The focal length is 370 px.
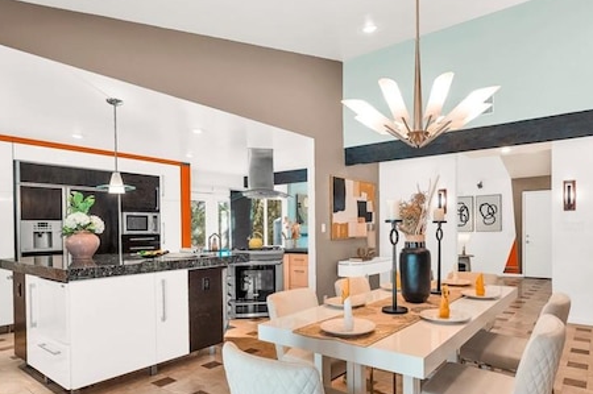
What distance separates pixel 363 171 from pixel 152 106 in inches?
126

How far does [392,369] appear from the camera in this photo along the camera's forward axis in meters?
1.34

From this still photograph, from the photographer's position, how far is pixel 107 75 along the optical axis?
3.09 meters

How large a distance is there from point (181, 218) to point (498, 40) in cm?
539

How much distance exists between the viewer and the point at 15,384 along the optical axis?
3.11 m

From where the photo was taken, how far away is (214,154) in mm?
6157

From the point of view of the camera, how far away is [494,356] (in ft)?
6.65

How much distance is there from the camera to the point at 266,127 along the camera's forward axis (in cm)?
442

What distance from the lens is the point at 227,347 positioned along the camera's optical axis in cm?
128

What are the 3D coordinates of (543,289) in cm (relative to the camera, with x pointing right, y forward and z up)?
(465, 645, -173)

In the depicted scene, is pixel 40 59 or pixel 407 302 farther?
pixel 40 59

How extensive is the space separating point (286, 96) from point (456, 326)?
3.53m

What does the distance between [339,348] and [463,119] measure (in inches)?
71.9

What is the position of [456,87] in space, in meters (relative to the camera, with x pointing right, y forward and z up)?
(2.00, 4.60, 1.35)

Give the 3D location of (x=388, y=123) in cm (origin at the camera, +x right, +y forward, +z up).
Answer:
(65, 260, 50)

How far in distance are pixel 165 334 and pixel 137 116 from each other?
2234mm

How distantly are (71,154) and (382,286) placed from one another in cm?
462

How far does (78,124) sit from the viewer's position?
444 cm

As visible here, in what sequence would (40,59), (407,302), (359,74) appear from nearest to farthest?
(407,302)
(40,59)
(359,74)

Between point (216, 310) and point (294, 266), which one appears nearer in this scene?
point (216, 310)

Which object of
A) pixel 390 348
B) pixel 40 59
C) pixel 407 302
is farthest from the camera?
pixel 40 59

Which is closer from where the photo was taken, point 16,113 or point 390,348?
point 390,348

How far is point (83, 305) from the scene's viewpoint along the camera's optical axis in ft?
9.11
